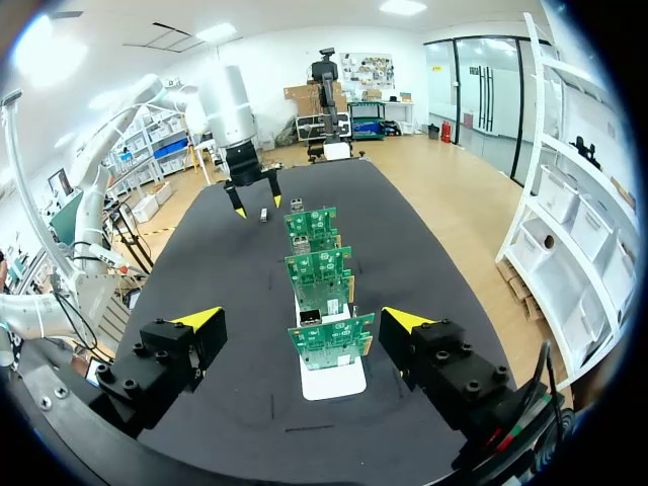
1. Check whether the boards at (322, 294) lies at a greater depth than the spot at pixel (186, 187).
No.
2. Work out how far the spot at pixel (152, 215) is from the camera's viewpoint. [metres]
Depth: 2.519m.
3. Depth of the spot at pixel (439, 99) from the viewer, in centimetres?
Estimated at 315.4cm.
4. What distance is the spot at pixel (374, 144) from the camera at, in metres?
Approximately 3.264m.
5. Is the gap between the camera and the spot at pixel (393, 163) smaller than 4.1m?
Yes.
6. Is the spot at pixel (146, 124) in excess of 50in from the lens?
Yes.
